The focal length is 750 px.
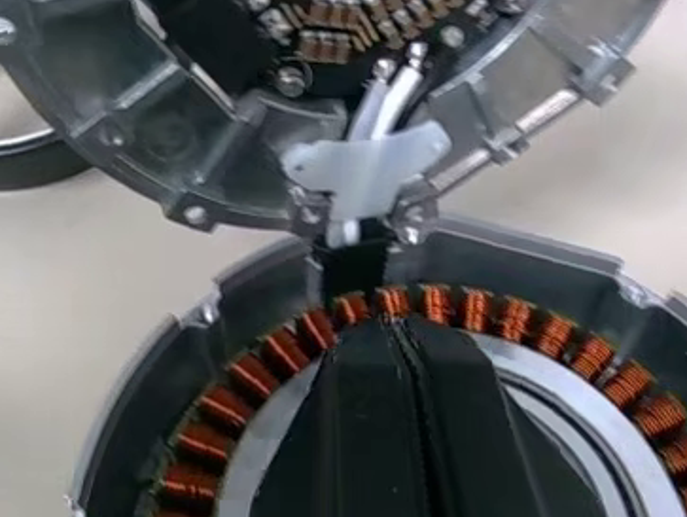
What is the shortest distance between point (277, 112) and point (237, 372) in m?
0.04

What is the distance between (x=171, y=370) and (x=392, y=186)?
4.2 centimetres

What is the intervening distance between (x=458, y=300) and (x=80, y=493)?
0.203 feet

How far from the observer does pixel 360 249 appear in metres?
0.12

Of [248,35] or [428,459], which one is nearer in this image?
[428,459]

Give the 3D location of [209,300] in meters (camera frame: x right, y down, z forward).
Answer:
(-0.020, 0.006, 0.109)

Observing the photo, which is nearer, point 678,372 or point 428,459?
point 428,459

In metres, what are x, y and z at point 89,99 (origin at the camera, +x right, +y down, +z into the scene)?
(-0.030, -0.019, 0.086)

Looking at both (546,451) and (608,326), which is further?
(608,326)

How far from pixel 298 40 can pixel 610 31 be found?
47mm

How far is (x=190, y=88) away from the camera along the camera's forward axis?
9.1cm

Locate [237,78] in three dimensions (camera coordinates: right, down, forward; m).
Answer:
(-0.014, -0.023, 0.095)

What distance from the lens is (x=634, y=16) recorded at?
0.11m

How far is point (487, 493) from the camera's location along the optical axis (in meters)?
0.06

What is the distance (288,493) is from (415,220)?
57 millimetres

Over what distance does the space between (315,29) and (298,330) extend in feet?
0.14

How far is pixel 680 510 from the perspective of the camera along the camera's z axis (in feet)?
0.32

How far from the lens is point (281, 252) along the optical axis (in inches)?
4.44

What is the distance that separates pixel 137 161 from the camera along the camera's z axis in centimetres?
9.3

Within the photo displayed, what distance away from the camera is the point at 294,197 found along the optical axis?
107mm

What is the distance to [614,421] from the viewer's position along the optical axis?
0.10m
